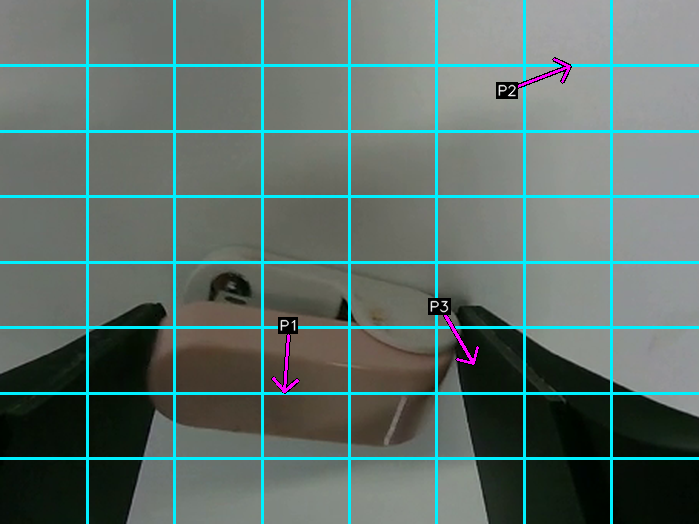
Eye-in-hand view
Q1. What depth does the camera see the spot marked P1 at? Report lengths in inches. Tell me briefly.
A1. The distance from the camera to the spot marked P1 is 4.8 inches.

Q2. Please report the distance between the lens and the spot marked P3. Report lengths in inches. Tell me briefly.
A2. Seen from the camera, the spot marked P3 lies at a depth of 5.3 inches.

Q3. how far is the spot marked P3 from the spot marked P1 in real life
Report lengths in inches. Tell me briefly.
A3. distance from the spot marked P1 to the spot marked P3 is roughly 1.7 inches

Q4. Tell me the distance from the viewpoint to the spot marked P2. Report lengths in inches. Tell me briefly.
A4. Looking through the camera, the spot marked P2 is about 4.9 inches away.

